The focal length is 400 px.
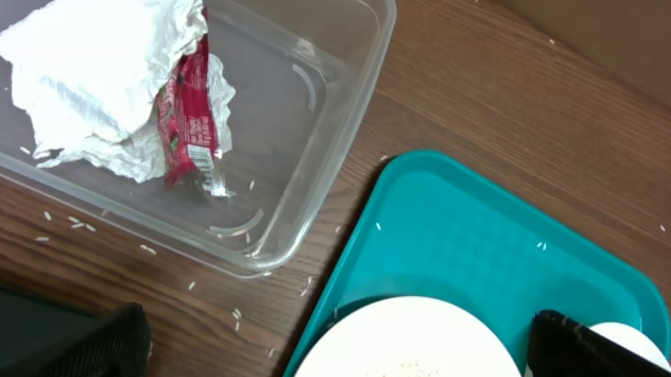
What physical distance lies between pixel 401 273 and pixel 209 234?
146 millimetres

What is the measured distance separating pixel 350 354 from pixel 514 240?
0.18 m

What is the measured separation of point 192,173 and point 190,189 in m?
0.01

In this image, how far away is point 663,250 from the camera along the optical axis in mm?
390

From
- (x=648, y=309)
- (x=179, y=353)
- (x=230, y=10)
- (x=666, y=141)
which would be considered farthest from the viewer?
(x=666, y=141)

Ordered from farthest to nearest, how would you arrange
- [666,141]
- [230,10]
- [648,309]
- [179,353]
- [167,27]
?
[666,141] → [648,309] → [230,10] → [179,353] → [167,27]

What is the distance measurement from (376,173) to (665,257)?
0.31 meters

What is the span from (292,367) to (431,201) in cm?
16.7

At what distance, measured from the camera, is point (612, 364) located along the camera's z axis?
0.07 meters

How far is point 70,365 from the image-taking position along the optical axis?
6.9 centimetres

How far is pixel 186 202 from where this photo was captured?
0.913ft

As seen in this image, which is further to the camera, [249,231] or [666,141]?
[666,141]

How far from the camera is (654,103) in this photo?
1.426 feet

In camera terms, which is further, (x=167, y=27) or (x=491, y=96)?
(x=491, y=96)

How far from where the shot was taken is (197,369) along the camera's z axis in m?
0.26

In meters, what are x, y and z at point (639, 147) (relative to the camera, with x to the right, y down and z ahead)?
(0.323, -0.044, 0.414)

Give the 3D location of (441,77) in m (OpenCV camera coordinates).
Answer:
(0.098, -0.103, 0.366)

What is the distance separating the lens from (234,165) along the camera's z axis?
0.960 feet

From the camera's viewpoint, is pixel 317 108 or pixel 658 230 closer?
pixel 317 108

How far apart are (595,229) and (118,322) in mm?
413

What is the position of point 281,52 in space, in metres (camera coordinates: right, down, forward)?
(-0.044, -0.111, 0.322)

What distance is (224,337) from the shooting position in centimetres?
26.8

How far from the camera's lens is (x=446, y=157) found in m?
0.33
